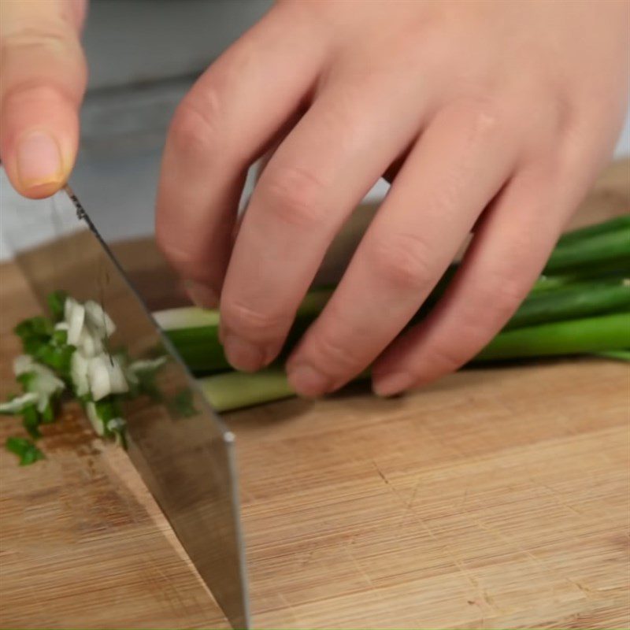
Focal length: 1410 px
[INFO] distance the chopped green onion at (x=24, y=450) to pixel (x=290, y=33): 14.0 cm
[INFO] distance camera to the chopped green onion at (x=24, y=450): 40.2 cm
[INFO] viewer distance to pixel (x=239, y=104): 37.9 cm
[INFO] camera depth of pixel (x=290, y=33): 38.7 cm
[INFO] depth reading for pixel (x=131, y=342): 37.0 cm
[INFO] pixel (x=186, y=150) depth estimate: 38.2 cm
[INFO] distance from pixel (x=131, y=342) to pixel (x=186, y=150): 5.5 cm
